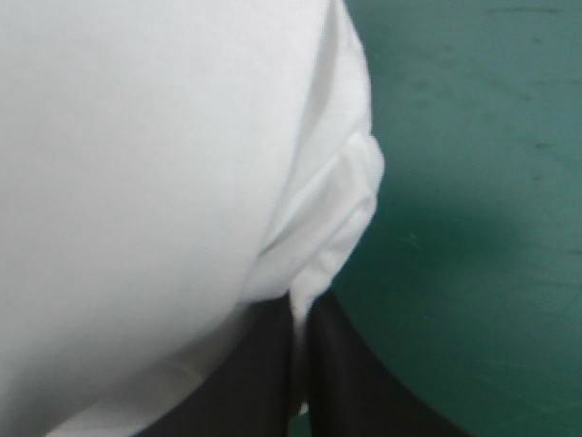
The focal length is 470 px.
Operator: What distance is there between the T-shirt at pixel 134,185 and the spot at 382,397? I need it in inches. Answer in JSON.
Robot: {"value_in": 2.6}
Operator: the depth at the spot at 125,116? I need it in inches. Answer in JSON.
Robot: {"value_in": 3.9}
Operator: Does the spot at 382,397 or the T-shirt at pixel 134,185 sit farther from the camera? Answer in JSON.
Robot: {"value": "T-shirt at pixel 134,185"}
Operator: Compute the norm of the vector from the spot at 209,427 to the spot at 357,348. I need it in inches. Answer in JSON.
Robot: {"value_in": 1.4}
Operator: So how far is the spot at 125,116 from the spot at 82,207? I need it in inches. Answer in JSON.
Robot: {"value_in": 0.9}
